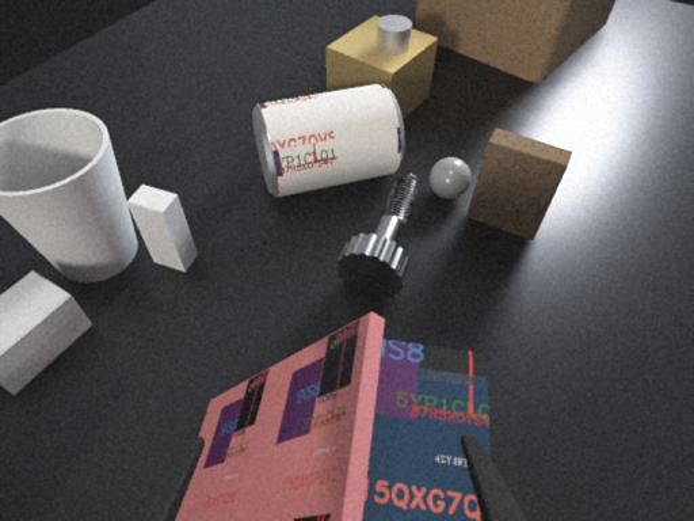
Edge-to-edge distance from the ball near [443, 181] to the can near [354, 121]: 25 millimeters
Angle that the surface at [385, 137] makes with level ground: 61°
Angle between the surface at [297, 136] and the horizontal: 41°
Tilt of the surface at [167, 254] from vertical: 0°
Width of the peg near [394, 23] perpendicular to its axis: 31 millimeters
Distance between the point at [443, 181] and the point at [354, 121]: 86 millimeters
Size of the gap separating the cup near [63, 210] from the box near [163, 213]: 9 millimeters
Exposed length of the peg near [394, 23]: 22 millimeters
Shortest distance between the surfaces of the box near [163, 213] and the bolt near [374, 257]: 109 millimeters
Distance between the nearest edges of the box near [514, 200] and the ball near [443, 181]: 7 millimeters
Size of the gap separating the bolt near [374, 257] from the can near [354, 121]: 12 millimeters
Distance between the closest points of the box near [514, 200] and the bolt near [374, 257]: 41 millimeters
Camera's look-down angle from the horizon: 51°
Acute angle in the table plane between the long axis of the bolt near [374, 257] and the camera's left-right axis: 70°
